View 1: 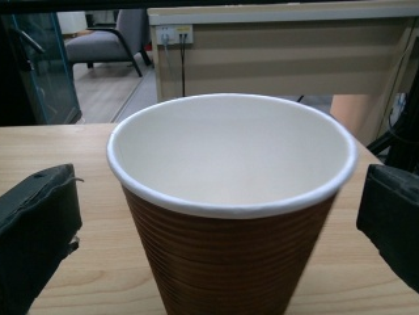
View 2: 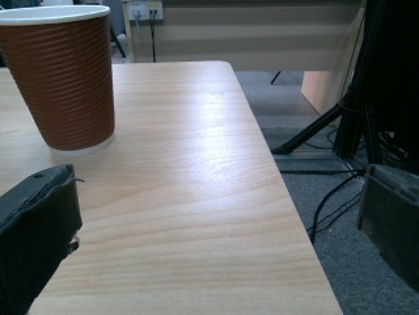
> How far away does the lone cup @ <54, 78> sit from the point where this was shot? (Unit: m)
0.19
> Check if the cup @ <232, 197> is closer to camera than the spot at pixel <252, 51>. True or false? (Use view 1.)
true
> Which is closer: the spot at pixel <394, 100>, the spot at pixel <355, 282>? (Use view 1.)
spot at pixel <355, 282>
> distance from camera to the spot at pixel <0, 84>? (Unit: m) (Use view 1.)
1.21
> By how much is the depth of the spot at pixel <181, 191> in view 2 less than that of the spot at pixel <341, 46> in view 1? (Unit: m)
1.18
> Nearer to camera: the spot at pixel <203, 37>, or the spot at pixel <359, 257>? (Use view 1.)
spot at pixel <359, 257>
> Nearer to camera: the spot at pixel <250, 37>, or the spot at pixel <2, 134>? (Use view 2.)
spot at pixel <2, 134>
